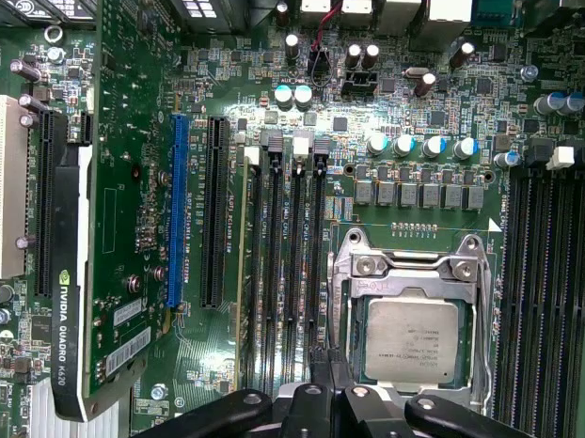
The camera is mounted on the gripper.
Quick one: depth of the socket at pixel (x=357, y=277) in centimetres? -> 17.4
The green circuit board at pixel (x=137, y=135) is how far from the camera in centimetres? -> 13.6
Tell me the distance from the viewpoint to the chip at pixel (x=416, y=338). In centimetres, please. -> 17.1
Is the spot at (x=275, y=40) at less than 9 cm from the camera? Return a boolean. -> False
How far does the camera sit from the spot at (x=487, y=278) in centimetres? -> 17.6
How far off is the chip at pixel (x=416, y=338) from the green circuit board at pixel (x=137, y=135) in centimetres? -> 14.7
